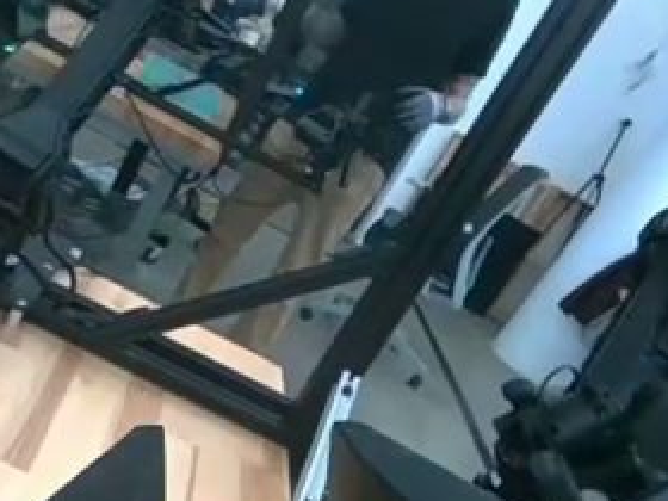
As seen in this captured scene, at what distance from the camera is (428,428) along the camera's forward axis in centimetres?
354.3

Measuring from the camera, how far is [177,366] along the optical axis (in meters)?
0.821

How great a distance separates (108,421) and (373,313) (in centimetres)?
28.0

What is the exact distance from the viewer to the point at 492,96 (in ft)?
2.428

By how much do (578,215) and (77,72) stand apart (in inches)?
198.12

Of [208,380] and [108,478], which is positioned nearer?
[108,478]

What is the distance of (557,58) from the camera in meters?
0.714

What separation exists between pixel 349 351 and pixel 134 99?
1466 mm

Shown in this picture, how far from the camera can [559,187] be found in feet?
18.166

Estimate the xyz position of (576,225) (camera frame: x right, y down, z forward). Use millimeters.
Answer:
(1526, -144, 5410)

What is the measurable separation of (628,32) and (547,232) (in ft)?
4.311

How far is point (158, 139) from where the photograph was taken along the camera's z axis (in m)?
2.038

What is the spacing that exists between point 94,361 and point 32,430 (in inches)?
6.25

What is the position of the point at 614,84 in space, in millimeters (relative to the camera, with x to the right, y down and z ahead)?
(1689, -1008, 5293)

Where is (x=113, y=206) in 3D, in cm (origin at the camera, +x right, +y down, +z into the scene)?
(-88.0, -17.9, 300.9)

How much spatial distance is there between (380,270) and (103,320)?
28.6 cm

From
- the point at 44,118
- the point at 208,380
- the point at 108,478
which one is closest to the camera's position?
the point at 108,478

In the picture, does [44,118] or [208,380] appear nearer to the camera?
[44,118]

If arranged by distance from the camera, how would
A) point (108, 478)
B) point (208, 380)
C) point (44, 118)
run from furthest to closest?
point (208, 380) → point (44, 118) → point (108, 478)

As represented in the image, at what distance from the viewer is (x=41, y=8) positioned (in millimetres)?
546

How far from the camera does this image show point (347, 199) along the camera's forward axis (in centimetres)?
226.3

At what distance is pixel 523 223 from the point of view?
18.497ft
